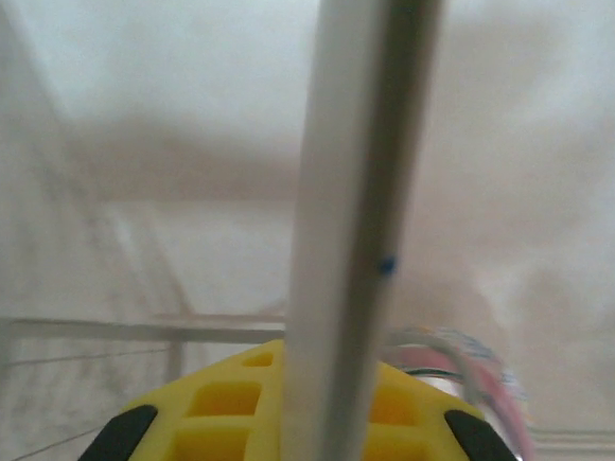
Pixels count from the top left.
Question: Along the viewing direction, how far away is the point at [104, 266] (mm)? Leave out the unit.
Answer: 563

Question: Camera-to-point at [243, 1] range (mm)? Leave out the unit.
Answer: 397

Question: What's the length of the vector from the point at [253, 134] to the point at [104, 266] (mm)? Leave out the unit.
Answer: 283

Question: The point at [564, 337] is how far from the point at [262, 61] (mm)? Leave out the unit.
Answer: 631

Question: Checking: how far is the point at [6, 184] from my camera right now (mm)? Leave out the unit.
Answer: 397

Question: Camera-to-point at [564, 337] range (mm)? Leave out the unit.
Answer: 677

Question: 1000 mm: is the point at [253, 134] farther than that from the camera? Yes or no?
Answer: no

